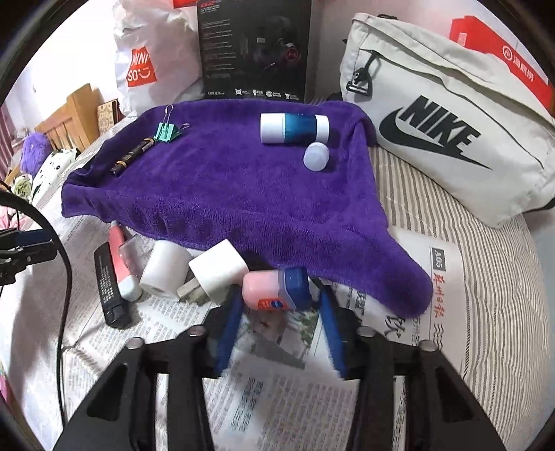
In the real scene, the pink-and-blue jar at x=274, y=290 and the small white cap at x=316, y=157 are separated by 13.6 centimeters, point to point.
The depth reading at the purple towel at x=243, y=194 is 18.0 centimeters.
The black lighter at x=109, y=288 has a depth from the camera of 11.5 centimeters.
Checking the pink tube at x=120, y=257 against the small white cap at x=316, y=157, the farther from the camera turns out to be the small white cap.
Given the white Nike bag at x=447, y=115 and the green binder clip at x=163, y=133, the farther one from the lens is the green binder clip.
